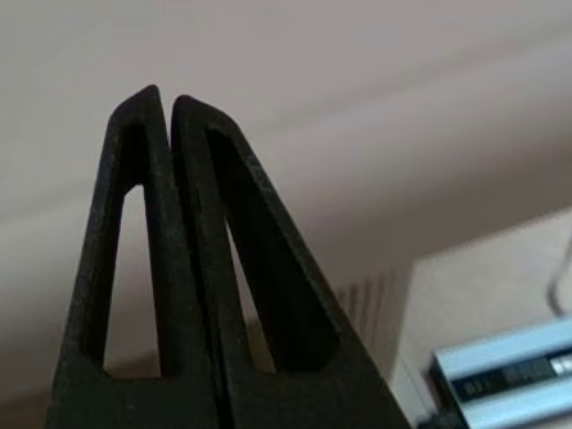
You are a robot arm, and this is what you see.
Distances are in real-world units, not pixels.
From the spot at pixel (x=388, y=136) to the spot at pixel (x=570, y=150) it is 3 inches.
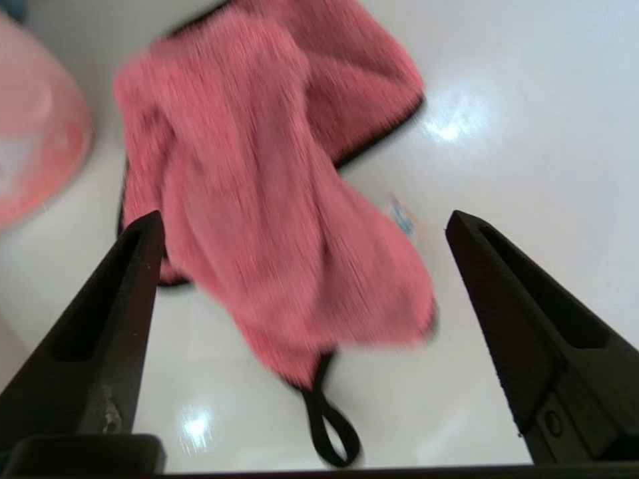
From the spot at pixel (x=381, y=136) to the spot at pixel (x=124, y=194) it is 5 inches.
